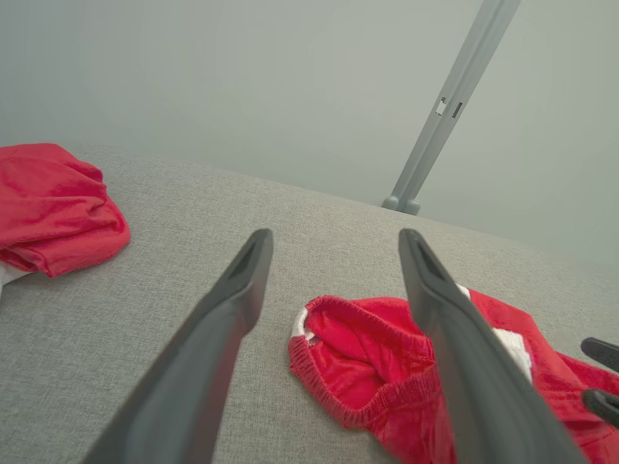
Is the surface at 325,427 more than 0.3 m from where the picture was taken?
no

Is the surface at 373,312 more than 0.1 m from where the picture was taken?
yes

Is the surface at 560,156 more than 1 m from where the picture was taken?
no

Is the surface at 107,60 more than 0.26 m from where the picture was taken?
yes

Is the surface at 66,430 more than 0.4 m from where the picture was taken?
no

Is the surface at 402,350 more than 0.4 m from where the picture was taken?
no

